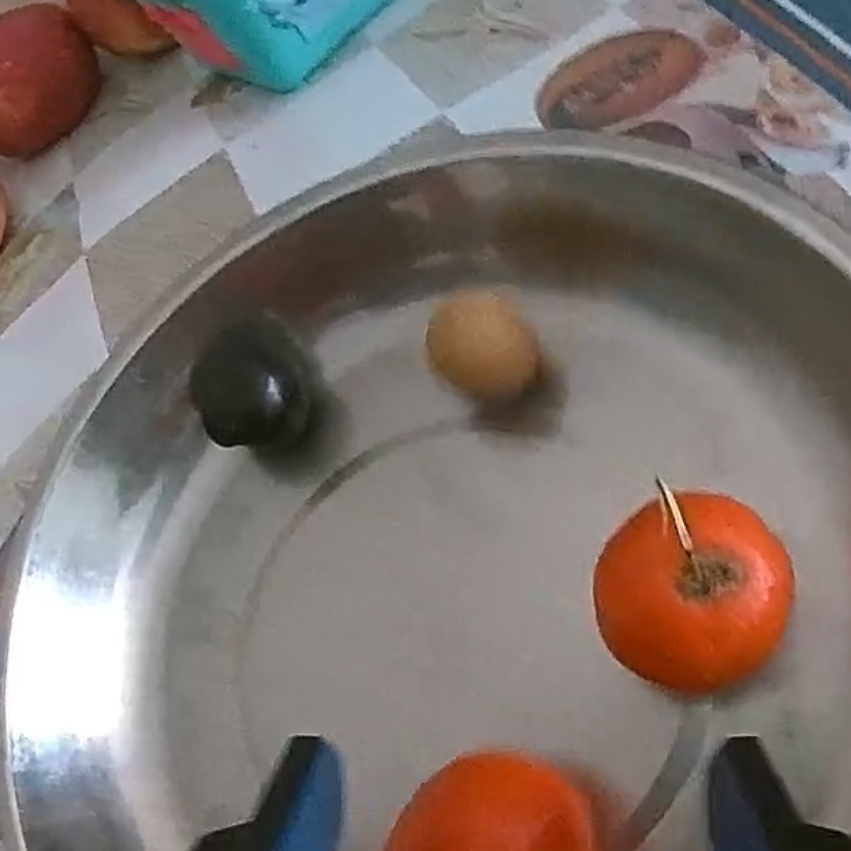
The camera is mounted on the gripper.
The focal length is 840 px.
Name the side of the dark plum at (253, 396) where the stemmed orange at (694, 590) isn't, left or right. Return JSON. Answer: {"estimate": "left"}
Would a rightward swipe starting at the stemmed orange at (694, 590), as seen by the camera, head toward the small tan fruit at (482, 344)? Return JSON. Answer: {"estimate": "no"}
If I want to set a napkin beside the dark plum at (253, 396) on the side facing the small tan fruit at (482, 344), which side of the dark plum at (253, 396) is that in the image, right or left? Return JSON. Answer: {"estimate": "right"}
